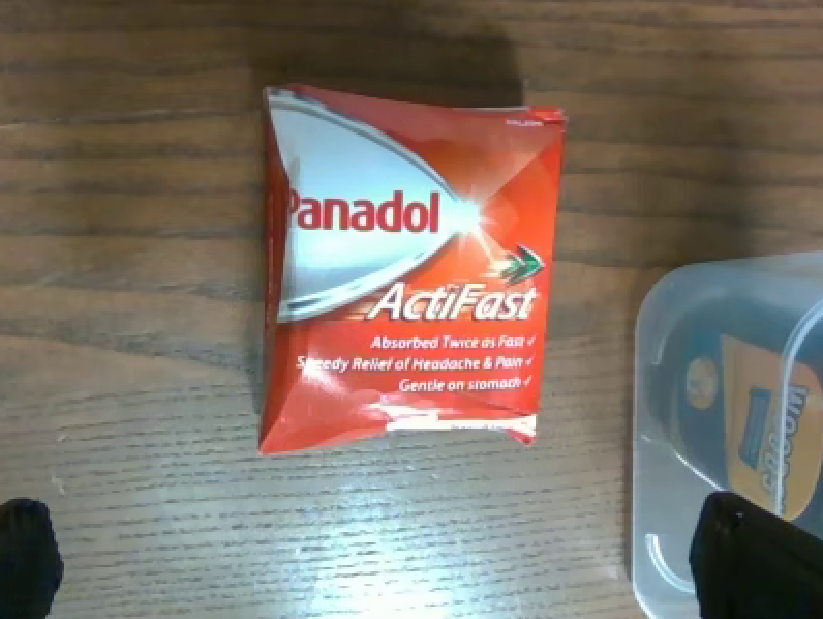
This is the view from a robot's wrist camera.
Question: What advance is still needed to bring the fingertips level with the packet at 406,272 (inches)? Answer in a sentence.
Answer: Counting only the direction the gripper points, the packet at 406,272 is ahead of the jaw tips by 2.6 inches.

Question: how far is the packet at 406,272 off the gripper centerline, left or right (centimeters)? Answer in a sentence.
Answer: The lateral move that lines the hand up with the packet at 406,272 is 1.2 centimeters right.

